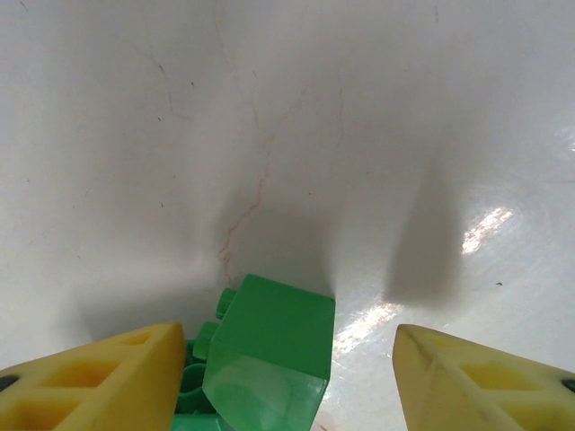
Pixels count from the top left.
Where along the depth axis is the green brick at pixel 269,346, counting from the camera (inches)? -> 3.3 in from the camera.
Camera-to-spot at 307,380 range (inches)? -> It's 3.1 in away.
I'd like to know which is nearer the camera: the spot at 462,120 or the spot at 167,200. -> The spot at 462,120 is nearer the lens.
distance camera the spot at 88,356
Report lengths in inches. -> 2.8 in.
